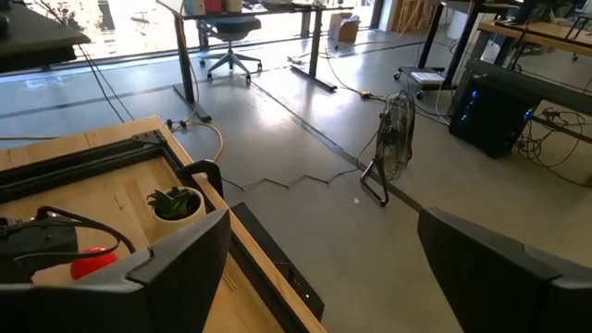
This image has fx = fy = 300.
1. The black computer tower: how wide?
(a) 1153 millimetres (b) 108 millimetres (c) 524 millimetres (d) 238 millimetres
c
